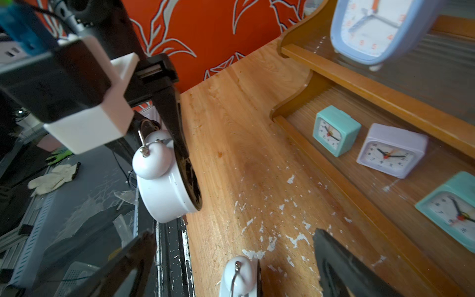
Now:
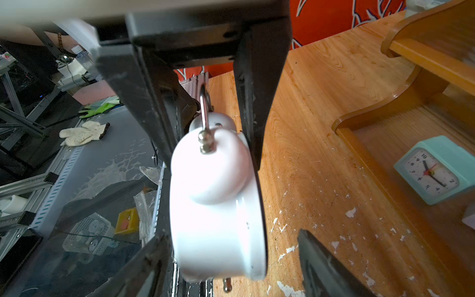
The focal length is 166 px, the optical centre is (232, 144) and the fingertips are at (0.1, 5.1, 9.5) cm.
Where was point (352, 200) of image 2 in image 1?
[290, 169]
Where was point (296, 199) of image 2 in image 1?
[250, 181]
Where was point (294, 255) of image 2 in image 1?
[253, 225]
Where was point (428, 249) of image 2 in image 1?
[340, 189]
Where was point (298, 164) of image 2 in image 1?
[250, 153]
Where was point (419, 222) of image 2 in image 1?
[331, 171]
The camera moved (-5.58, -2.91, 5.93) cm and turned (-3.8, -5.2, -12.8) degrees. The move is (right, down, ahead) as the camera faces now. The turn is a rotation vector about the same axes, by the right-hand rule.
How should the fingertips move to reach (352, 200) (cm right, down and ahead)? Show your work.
Same point in image 1: (290, 169)
Lens distortion: small
Without the rotation = (290, 169) rotated by (3.8, 5.2, 12.8) degrees = (301, 173)
Shift in x = 301 - 352 = -51 px
Pixels from centre = 301 - 232 = 69 px
Depth = (focal length * move right - pixels from centre * move ahead) / shift = (166 * (-5.58) - 69 * 5.93) / (-51) = (-926.28 - 409.17) / (-51) = -1335.45 / (-51) = 26.2 cm
Right of the camera: about 18.9 cm
Down from the camera: about 8.2 cm
Offset = (right, down, depth) - fingertips = (18.9, 8.2, 26.2) - (0.1, 5.1, 9.5) = (18.8, 3.1, 16.7) cm
Is that point where the fingertips would close? no
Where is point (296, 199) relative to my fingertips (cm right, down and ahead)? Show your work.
Same point in image 1: (250, 181)
Lens distortion: small
Without the rotation = (250, 181) rotated by (3.8, 5.2, 12.8) degrees = (258, 175)
Shift in x = 258 - 296 = -38 px
Pixels from centre = 258 - 232 = 26 px
Depth = (focal length * move right - pixels from centre * move ahead) / shift = (166 * (-5.58) - 26 * 5.93) / (-38) = (-926.28 - 154.18) / (-38) = -1080.46 / (-38) = 28.4 cm
Right of the camera: about 10.9 cm
Down from the camera: about 8.7 cm
Offset = (right, down, depth) - fingertips = (10.9, 8.7, 28.4) - (0.1, 5.1, 9.5) = (10.8, 3.6, 18.9) cm
Is that point where the fingertips would close? no
